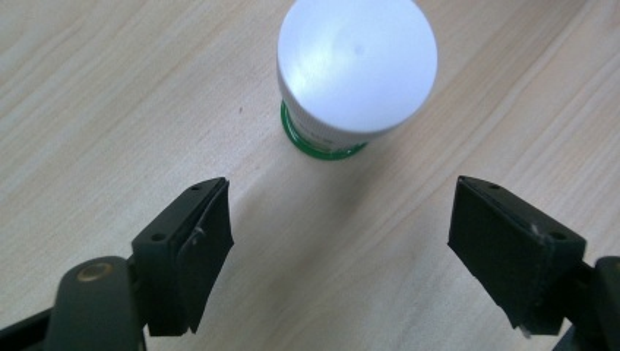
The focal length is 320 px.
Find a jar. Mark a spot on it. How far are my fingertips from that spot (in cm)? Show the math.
Where the fingertips would meet: pixel (338, 193), depth ≈ 11.2 cm
Jar: pixel (354, 72), depth ≈ 7.6 cm
Ahead = object depth - fingertip depth = 7.6 - 11.2 = -3.6 cm
Right of the fingertips ≈ 0.0 cm
Down from the fingertips ≈ -3.1 cm
Straight-line distance = sqrt(ahead^2 + right^2 + down^2) = sqrt((-3.6)^2 + 0.0^2 + (-3.1)^2) = 4.8 cm
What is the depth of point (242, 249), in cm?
12.4
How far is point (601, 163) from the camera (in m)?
0.140
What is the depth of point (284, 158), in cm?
12.8
